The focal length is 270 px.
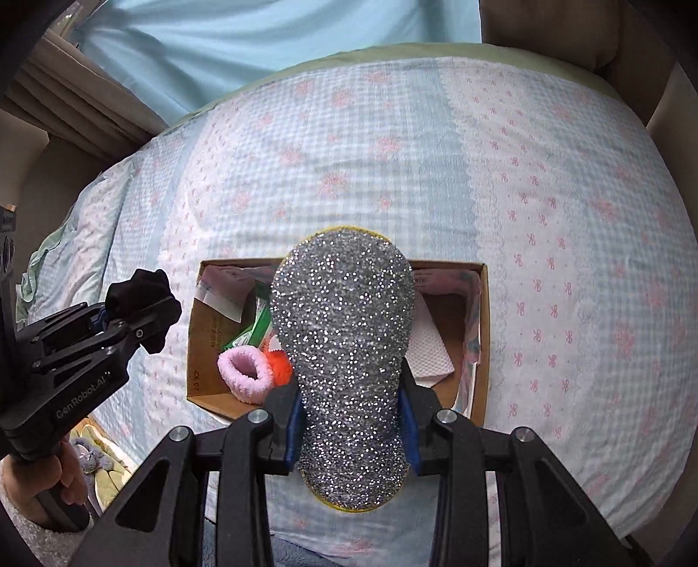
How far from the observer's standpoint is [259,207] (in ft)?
1.307

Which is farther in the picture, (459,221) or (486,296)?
(459,221)

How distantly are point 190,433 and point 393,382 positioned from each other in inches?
2.83

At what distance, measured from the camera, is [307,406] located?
9.4 cm

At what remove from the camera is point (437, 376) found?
274mm

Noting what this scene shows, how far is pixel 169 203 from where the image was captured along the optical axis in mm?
495

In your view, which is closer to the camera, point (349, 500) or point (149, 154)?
point (349, 500)

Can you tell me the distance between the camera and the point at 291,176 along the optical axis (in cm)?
39.0

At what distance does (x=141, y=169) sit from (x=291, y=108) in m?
0.588

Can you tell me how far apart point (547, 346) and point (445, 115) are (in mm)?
356

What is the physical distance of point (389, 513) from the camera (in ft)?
0.828

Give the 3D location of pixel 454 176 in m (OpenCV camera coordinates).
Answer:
(0.140, -0.158, 0.309)

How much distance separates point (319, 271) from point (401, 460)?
80 millimetres

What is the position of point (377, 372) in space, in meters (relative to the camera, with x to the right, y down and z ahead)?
(0.010, 0.026, 0.090)

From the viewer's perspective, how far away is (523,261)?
0.267 meters

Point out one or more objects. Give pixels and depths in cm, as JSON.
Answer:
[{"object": "silver glittery sponge", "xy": [344, 331], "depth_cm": 9.0}, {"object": "fluffy pink scrunchie", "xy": [244, 371], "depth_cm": 28.7}, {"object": "pale blue checked quilt", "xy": [545, 217], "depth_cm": 26.4}]

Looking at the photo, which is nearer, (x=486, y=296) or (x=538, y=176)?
(x=486, y=296)

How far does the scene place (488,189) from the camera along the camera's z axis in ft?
0.959
